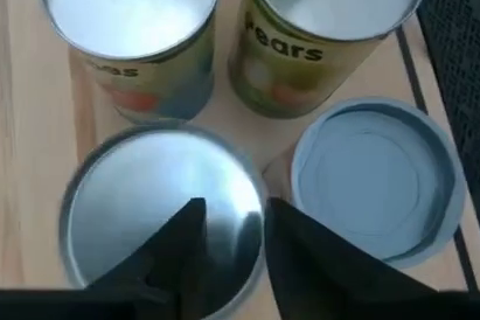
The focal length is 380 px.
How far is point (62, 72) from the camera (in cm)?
28.6
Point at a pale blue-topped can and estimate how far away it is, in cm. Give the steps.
Position in the image: (377, 176)
Edge pixels: (308, 127), (458, 222)
Span in pixels = sqrt((458 - 308)^2 + (222 - 127)^2) = 178 px
Real span: about 6.4 cm
Distance = focal length * real span / span in pixels = 380 * 6.4 / 178 = 13.7 cm
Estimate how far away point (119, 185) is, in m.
0.115
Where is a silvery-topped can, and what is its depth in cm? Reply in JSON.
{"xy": [155, 201], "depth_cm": 11.3}
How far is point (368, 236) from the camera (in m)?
0.138
